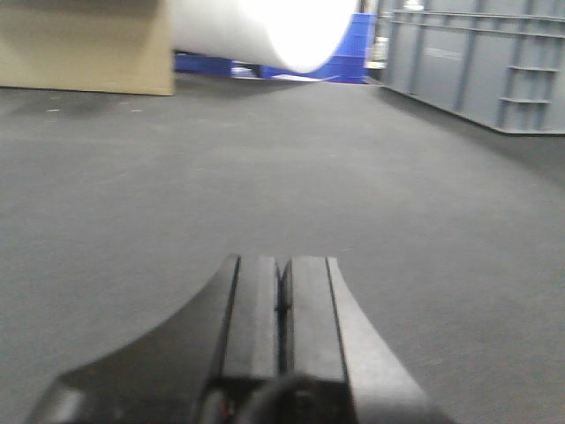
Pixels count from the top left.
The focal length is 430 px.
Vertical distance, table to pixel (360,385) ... 16 cm
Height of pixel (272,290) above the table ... 15 cm
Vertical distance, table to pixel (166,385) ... 16 cm
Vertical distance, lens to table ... 21 cm
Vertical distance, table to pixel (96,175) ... 0 cm
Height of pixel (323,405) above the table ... 15 cm
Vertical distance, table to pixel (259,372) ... 15 cm
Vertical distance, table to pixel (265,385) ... 15 cm
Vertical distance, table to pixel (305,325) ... 15 cm
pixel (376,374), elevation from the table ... 16 cm
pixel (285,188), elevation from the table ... 0 cm
